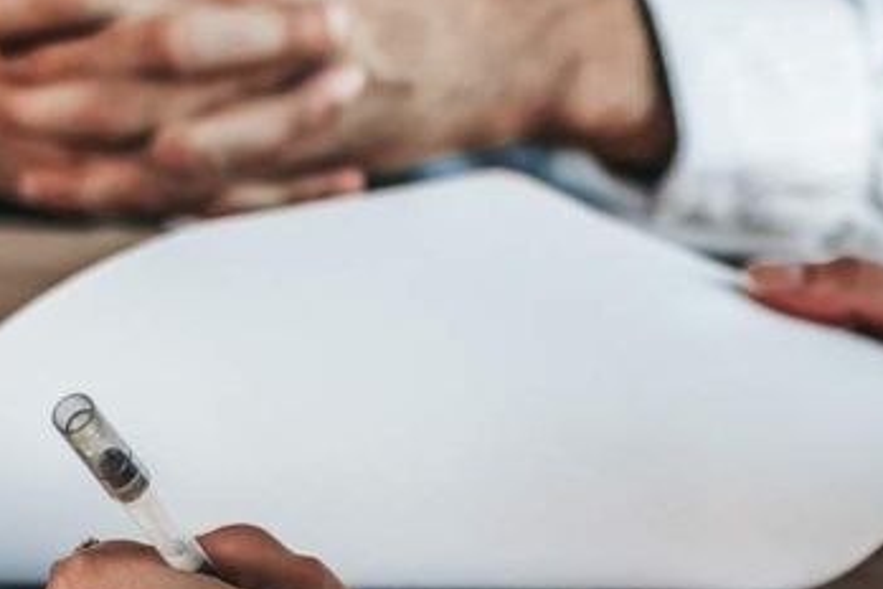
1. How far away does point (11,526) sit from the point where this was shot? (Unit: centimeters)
100.5 centimeters from the camera.
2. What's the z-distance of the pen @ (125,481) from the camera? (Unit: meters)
0.865 meters.
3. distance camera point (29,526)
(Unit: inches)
Approximately 39.5 inches.
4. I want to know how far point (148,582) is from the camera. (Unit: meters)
0.864 meters or so.
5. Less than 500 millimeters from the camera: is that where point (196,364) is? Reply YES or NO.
NO
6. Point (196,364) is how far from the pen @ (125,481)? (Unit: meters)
Around 0.176 meters, point to point.
